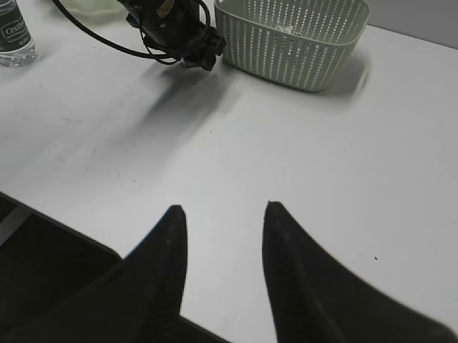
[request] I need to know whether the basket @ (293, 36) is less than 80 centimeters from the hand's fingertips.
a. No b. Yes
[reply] b
